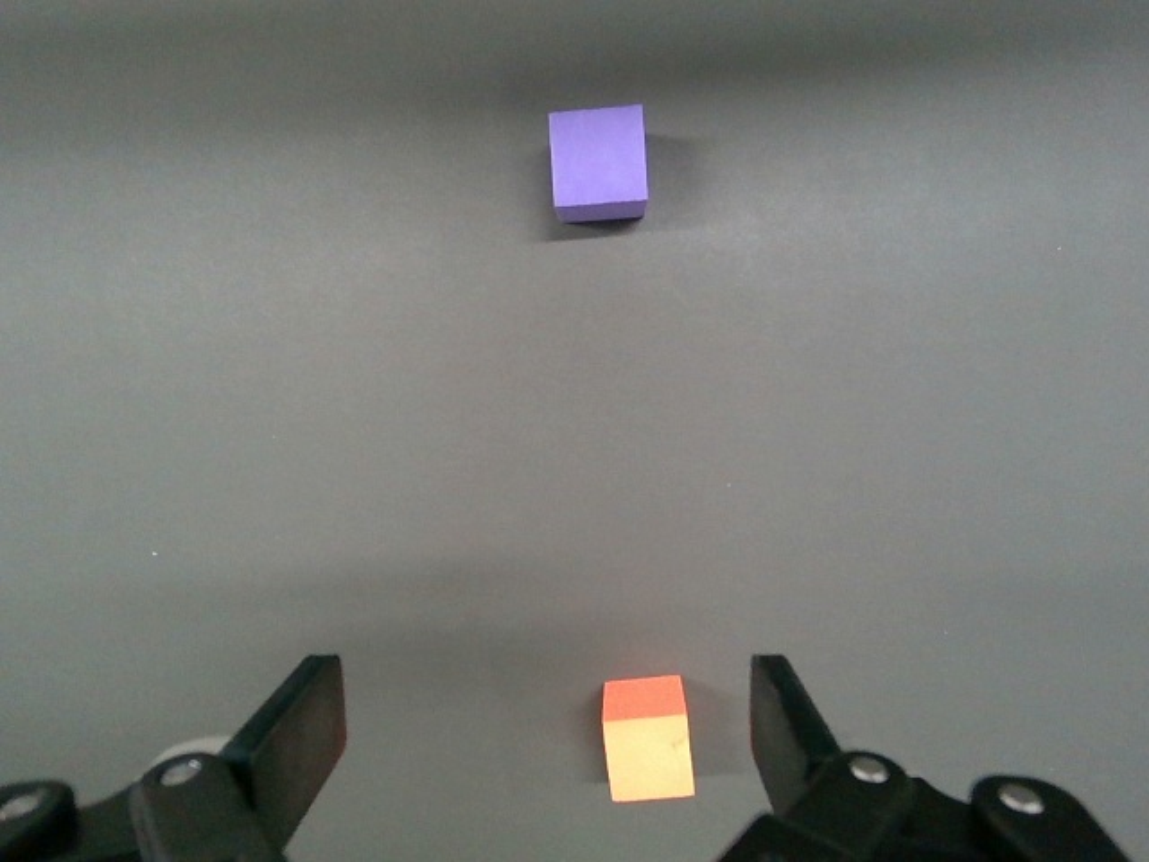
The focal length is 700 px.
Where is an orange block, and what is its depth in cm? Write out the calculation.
Pixel: (643, 710)
Edge pixels: (606, 743), (688, 734)
Span in the image = sqrt((688 - 606)^2 + (743 - 734)^2) = 82 px
True span: about 5.9 cm
Depth = focal length * true span / span in the image = 700 * 5.9 / 82 = 50.4 cm
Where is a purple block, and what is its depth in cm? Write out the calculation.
Pixel: (596, 144)
Edge pixels: (551, 167), (644, 161)
Span in the image = sqrt((644 - 551)^2 + (167 - 161)^2) = 93 px
True span: about 6.0 cm
Depth = focal length * true span / span in the image = 700 * 6.0 / 93 = 45.2 cm
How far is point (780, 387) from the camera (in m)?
0.516
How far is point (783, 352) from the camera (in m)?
0.513
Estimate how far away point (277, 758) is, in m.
0.119
